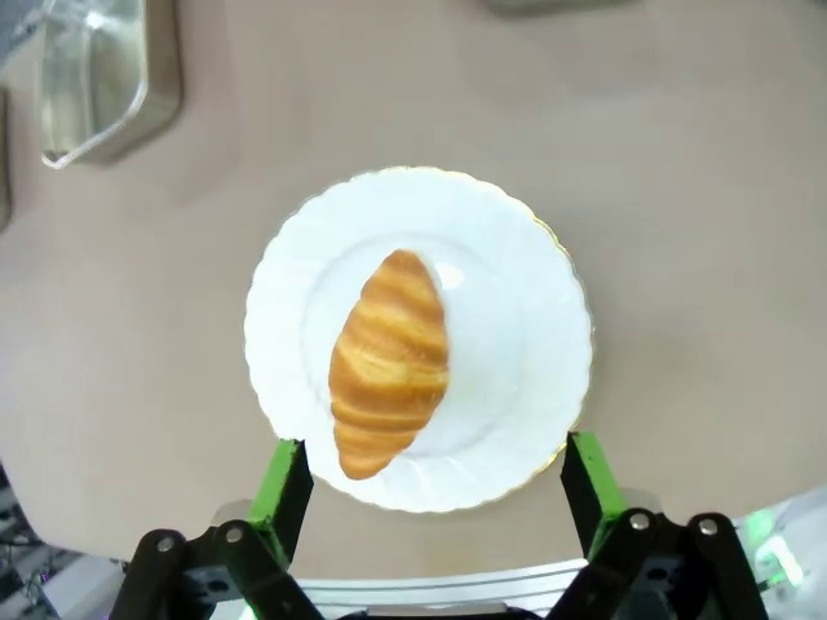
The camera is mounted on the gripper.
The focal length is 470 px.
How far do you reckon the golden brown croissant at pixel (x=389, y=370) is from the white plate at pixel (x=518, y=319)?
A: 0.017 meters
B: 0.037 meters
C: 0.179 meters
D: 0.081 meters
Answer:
D: 0.081 meters
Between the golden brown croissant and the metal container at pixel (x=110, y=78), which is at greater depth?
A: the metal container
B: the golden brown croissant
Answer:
A: the metal container
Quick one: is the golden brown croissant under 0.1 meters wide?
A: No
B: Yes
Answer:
B: Yes
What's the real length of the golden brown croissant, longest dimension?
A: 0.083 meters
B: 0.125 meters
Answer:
B: 0.125 meters
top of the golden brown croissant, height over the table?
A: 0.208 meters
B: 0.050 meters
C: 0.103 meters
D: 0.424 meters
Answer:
B: 0.050 meters
